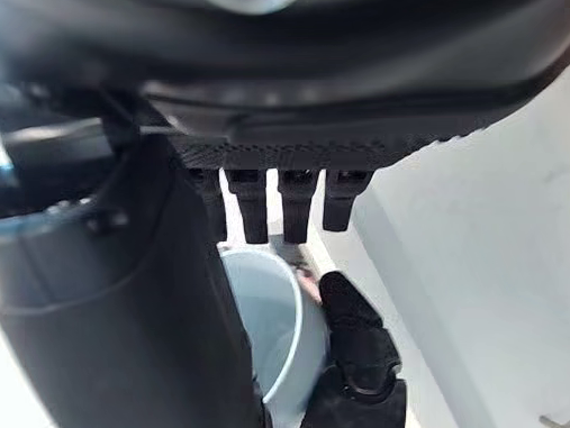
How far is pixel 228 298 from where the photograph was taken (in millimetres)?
68

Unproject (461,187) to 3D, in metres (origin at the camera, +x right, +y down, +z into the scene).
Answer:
(0.194, -0.029, 0.380)

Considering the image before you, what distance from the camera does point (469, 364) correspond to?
356 millimetres

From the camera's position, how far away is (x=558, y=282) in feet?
1.299

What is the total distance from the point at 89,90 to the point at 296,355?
0.109 metres

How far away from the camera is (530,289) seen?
0.388m

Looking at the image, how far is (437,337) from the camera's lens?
0.356m

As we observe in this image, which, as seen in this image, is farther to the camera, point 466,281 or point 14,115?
point 466,281

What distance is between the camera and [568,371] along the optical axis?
39.3cm

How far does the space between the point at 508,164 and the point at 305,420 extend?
1.257 feet

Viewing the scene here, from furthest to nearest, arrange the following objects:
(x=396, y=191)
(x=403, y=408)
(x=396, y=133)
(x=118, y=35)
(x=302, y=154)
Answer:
(x=396, y=191) > (x=403, y=408) > (x=302, y=154) > (x=396, y=133) > (x=118, y=35)

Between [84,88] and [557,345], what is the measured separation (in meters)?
0.511

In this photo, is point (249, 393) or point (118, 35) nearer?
point (118, 35)

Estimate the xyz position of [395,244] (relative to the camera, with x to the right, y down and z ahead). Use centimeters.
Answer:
(11.4, 3.2, 35.4)

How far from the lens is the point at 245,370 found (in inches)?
2.85

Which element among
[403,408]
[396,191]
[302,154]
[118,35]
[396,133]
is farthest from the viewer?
[396,191]

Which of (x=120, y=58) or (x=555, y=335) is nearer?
(x=120, y=58)

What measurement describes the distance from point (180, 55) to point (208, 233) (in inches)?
1.20

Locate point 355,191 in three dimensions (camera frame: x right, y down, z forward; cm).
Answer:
(3.1, -1.0, 14.8)

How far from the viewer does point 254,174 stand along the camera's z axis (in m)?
0.129

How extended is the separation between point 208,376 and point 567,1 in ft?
0.255

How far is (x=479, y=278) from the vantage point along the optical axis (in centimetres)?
37.5
